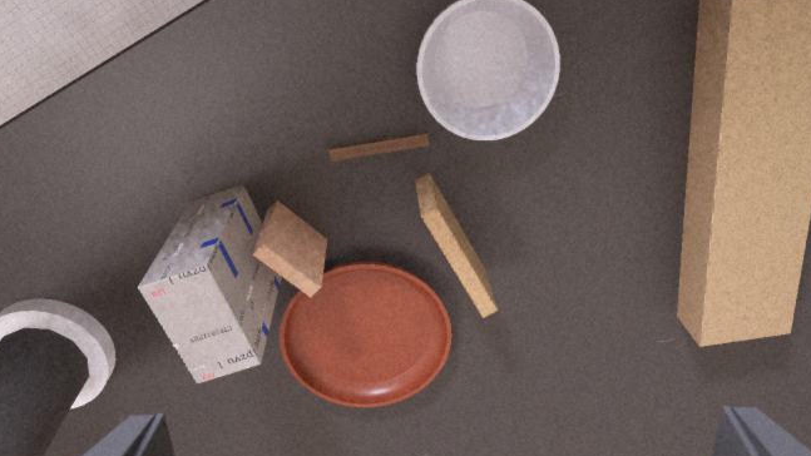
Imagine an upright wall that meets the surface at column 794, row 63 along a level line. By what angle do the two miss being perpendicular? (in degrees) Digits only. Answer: 0
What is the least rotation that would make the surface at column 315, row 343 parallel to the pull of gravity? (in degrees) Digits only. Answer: 90
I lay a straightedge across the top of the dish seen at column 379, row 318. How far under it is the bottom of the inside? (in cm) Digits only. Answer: 1.5
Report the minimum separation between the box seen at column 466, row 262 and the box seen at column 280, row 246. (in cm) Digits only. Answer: 7.8
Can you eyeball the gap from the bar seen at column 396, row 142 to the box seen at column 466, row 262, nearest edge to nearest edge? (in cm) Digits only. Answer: 2.2
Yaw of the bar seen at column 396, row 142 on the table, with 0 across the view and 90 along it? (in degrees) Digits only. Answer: 9
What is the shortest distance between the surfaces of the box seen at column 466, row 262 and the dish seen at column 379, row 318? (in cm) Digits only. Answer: 2.7
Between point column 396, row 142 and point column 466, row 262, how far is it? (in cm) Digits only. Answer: 9.6
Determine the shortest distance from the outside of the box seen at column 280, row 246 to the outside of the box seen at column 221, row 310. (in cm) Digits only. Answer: 0.8
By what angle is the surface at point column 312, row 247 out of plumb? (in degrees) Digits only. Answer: 0
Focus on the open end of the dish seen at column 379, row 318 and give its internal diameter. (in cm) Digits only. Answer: 12.4
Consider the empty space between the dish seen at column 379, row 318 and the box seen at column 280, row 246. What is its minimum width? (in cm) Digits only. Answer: 1.1
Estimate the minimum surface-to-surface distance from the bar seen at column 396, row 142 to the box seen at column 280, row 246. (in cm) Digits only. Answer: 4.9
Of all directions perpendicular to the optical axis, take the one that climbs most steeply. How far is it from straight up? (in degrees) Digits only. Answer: 66
